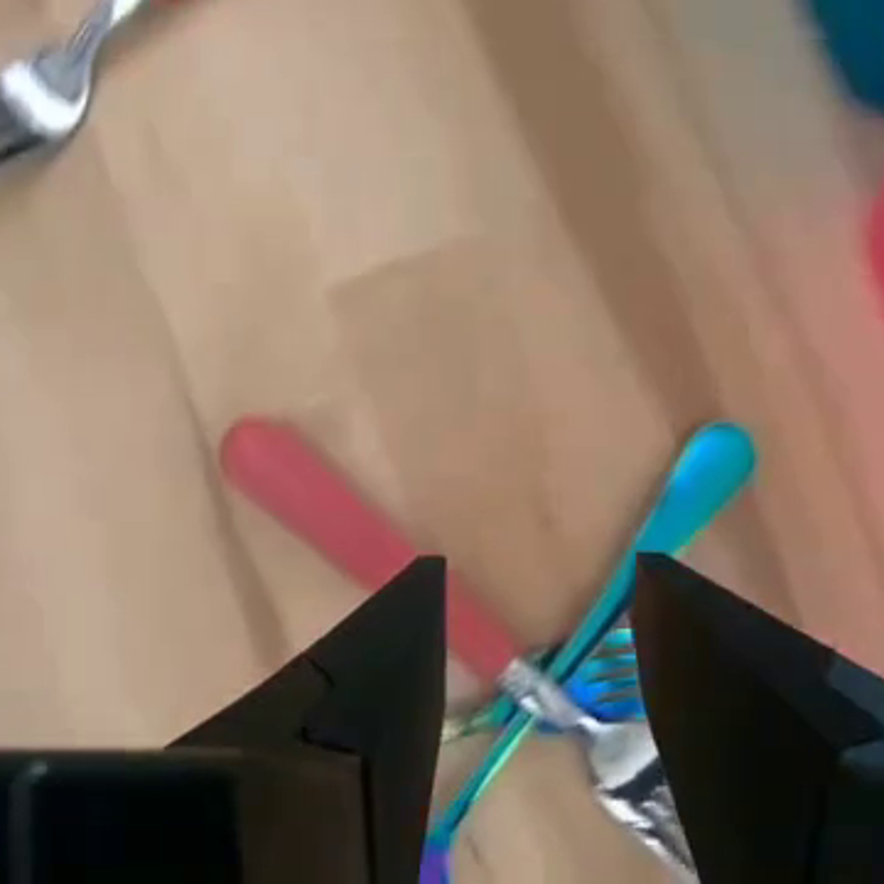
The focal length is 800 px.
need to line the fingers up with the red-handled utensil seen at x=332, y=516, which way, left or right?
left

left or right to line up w/ the crossed teal-handled forks seen at x=696, y=487?
right

How much reach is still needed along the approach axis to get level with the crossed teal-handled forks seen at x=696, y=487, in meters?
approximately 0.100m

